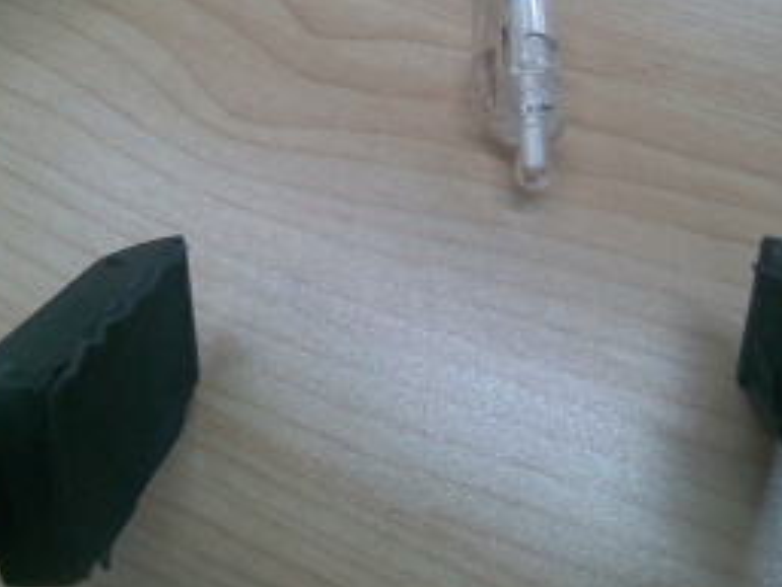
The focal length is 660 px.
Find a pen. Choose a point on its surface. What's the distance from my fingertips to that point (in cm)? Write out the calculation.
Where the fingertips would meet: at (461, 272), depth ≈ 11.2 cm
Pen: at (515, 50), depth ≈ 12.7 cm
Forward = object depth − fingertip depth = 12.7 − 11.2 = 1.5 cm
Right of the fingertips ≈ 1.2 cm
Down from the fingertips ≈ -4.2 cm
Total distance = √(forward² + right² + down²) = √(1.5² + 1.2² + (-4.2)²) = 4.6 cm
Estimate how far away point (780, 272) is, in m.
0.081
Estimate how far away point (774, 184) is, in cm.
11.8
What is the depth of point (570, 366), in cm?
10.3
